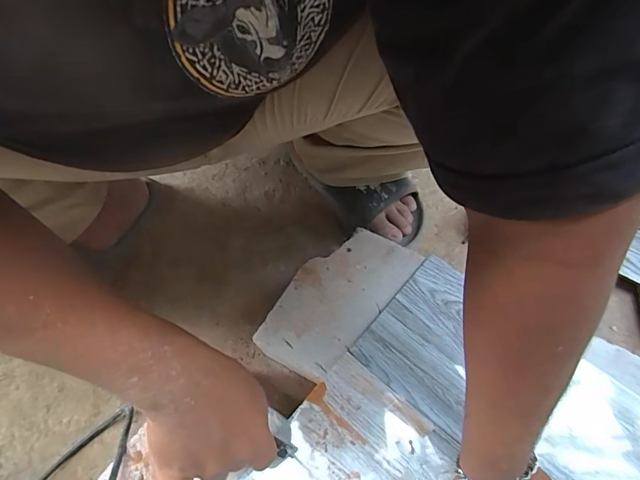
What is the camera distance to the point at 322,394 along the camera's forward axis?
39.6 cm

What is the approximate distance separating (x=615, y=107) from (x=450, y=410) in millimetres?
343

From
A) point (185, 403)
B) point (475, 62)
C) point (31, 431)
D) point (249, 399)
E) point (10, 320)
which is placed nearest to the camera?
point (475, 62)

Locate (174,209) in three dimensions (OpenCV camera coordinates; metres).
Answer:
(-0.223, -0.043, 0.640)

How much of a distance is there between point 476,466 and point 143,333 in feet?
0.904

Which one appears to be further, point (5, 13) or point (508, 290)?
point (508, 290)

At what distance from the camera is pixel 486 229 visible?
0.660 feet

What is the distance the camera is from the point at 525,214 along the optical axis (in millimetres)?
166

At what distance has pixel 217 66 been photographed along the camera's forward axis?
0.629 feet

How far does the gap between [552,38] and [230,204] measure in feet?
1.879

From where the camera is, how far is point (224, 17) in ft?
0.574

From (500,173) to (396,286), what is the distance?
12.50 inches

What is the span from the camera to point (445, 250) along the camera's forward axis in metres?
0.575

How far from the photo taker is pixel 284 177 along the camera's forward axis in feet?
2.184

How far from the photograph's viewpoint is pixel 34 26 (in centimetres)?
16.0

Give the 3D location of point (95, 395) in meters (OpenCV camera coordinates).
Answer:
(-0.287, 0.203, 0.516)

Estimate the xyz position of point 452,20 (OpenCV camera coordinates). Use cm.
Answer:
(4.6, -7.4, 13.5)

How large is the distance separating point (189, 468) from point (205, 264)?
1.116 feet

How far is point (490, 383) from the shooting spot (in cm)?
23.9

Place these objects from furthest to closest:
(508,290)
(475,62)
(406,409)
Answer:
(406,409), (508,290), (475,62)

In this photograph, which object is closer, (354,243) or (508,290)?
(508,290)

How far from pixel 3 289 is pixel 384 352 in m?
0.324

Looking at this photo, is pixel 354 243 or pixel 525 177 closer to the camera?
pixel 525 177
